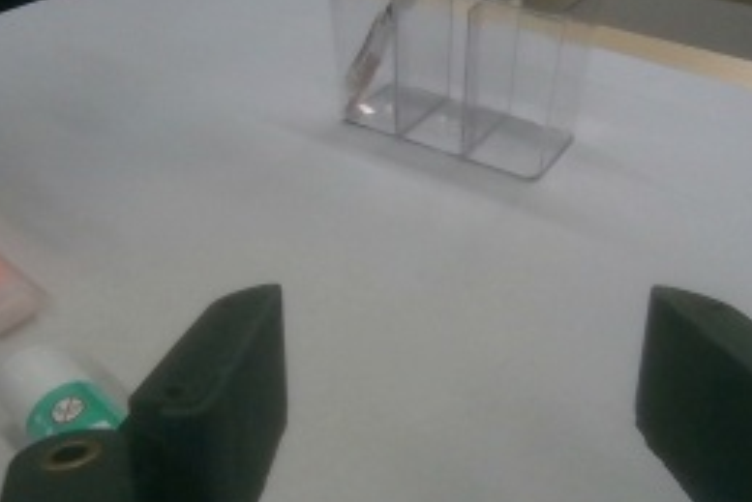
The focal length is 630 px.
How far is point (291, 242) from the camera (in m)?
0.295
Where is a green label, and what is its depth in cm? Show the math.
Position in the image: (74, 407)
Edge pixels: (33, 413), (110, 402)
Size in the image = √((110 - 33)² + (413 - 402)²) = 78 px
Actual size ≈ 2.3 cm
Distance from the camera = focal length × actual size / size in the image = 630 × 2.3 / 78 = 18.6 cm
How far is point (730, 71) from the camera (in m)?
0.475
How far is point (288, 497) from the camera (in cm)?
20.2
